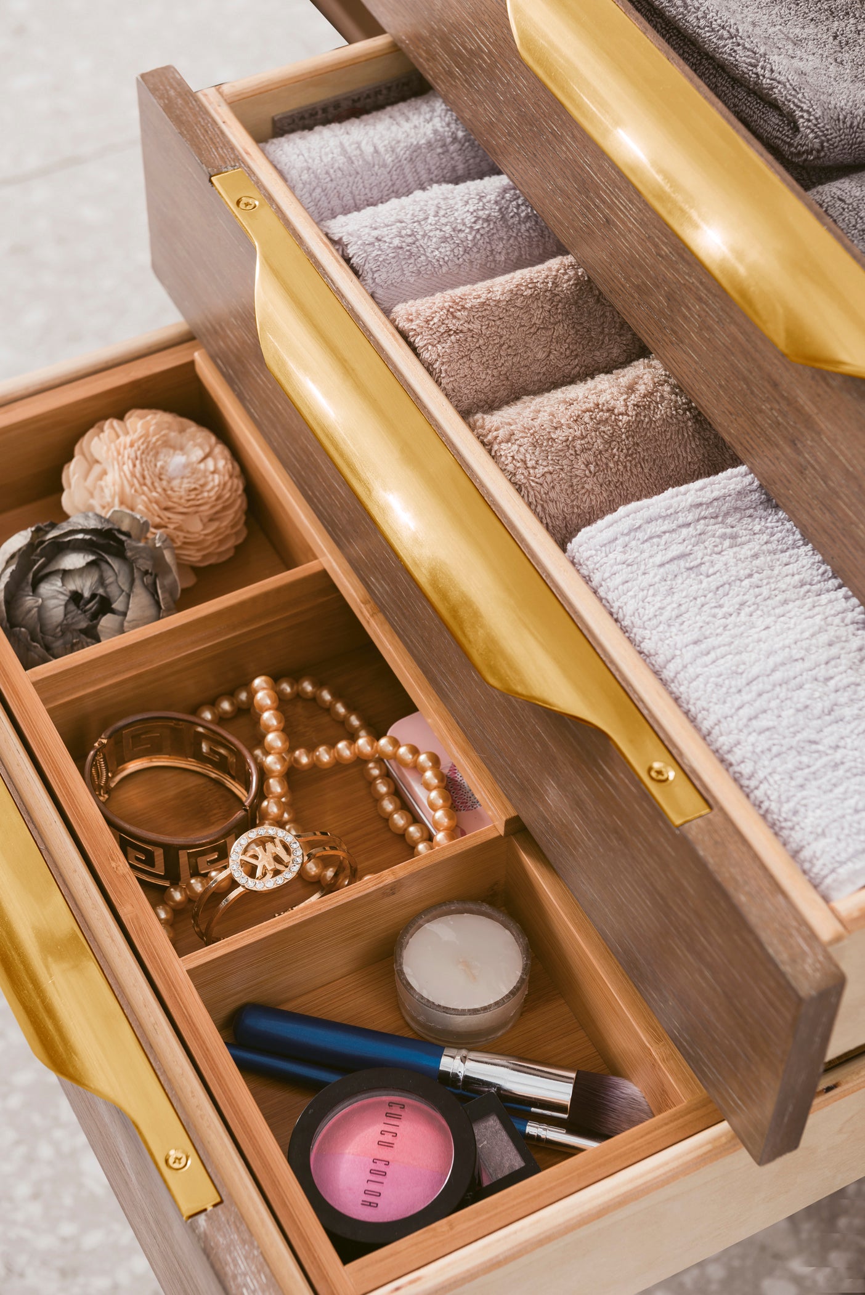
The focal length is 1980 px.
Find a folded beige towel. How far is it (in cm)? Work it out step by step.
Location: (601, 444)
Opposite edges: (498, 460), (713, 429)
Apparent size = √((713 − 498)² + (460 − 429)²) = 217 px
Actual size ≈ 7.9 cm
Distance = focal length × actual size ÷ apparent size = 1980 × 7.9 ÷ 217 = 72.1 cm
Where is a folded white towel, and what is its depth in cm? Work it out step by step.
Location: (443, 240)
Opposite edges: (342, 253), (544, 224)
Apparent size = √((544 − 342)² + (253 − 224)²) = 204 px
Actual size ≈ 8.1 cm
Distance = focal length × actual size ÷ apparent size = 1980 × 8.1 ÷ 204 = 78.6 cm
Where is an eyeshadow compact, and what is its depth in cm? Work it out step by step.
Location: (382, 1157)
Opposite edges: (311, 1203), (473, 1103)
Apparent size = √((473 − 311)² + (1203 − 1103)²) = 190 px
Actual size ≈ 6.6 cm
Distance = focal length × actual size ÷ apparent size = 1980 × 6.6 ÷ 190 = 68.8 cm
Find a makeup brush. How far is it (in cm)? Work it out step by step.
Location: (448, 1069)
Opposite edges: (235, 1018), (650, 1111)
Apparent size = √((650 − 235)² + (1111 − 1018)²) = 425 px
Actual size ≈ 15.5 cm
Distance = focal length × actual size ÷ apparent size = 1980 × 15.5 ÷ 425 = 72.2 cm
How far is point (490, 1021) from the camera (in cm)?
73.0
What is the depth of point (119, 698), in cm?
80.7
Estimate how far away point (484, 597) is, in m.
0.66
